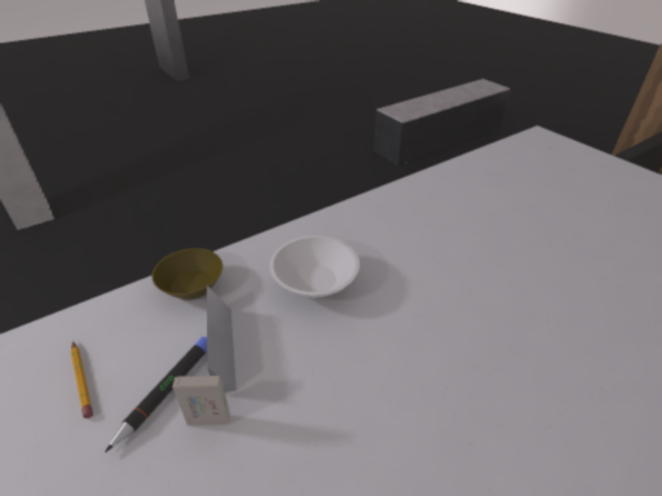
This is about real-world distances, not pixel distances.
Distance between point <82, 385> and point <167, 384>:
8.9 centimeters
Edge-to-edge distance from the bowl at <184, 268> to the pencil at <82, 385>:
10.3 centimeters
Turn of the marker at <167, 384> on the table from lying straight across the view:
63 degrees
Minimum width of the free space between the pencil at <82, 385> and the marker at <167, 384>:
3.6 centimeters
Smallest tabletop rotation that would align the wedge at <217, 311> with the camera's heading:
13 degrees
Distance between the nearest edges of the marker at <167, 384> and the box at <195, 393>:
3.1 centimeters
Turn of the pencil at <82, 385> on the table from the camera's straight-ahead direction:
32 degrees
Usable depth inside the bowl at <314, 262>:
2.7 centimeters
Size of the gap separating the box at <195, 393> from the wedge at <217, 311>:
2.3 centimeters
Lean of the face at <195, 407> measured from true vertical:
0 degrees
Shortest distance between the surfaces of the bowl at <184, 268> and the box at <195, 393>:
14.2 centimeters
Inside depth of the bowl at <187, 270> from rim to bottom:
2.5 centimeters
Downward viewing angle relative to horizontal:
39 degrees
